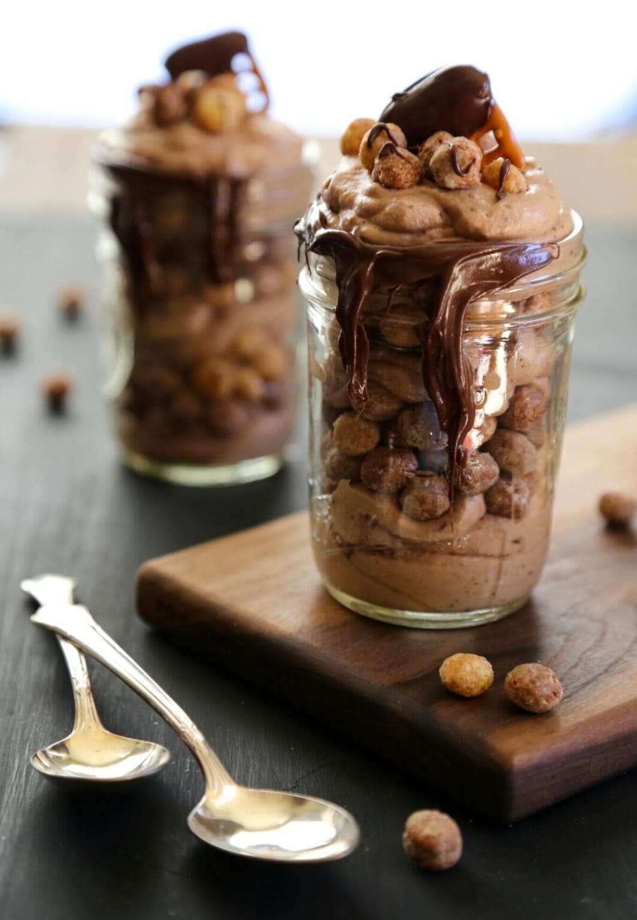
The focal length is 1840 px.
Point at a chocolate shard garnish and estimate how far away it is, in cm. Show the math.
Position in the image: (442, 104)
Edges: (379, 120), (490, 90)
Size in the image = √((490 − 379)² + (120 − 90)²) = 115 px
True size ≈ 3.0 cm
Depth = focal length × true size ÷ size in the image = 1840 × 3.0 ÷ 115 = 48.0 cm
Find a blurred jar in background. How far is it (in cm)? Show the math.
Position in the image: (200, 271)
Edges: (200, 481), (208, 39)
Size in the image = √((208 − 200)² + (481 − 39)²) = 442 px
True size ≈ 15.1 cm
Depth = focal length × true size ÷ size in the image = 1840 × 15.1 ÷ 442 = 62.9 cm
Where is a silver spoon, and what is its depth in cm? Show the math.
Position in the image: (221, 794)
Edges: (42, 606), (321, 860)
Size in the image = √((321 − 42)² + (860 − 606)²) = 377 px
True size ≈ 9.2 cm
Depth = focal length × true size ÷ size in the image = 1840 × 9.2 ÷ 377 = 44.9 cm
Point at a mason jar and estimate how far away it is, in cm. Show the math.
Position in the image: (407, 450)
Edges: (396, 621), (575, 215)
Size in the image = √((575 − 396)² + (621 − 215)²) = 444 px
True size ≈ 12.0 cm
Depth = focal length × true size ÷ size in the image = 1840 × 12.0 ÷ 444 = 49.7 cm
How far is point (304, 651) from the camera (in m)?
0.503
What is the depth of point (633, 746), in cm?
47.4
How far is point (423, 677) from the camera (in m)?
0.491
